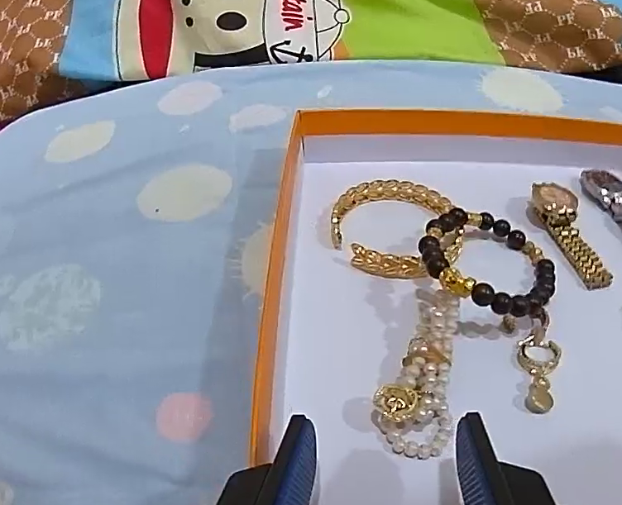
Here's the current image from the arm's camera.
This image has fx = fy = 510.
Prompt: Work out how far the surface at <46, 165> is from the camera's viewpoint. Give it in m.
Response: Its depth is about 0.296 meters.

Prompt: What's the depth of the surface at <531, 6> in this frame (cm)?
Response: 41.8 centimeters.

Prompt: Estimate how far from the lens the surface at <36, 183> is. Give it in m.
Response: 0.280 meters, roughly.

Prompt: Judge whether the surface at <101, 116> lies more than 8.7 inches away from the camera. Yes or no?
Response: yes

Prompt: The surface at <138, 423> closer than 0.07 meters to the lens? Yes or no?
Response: no

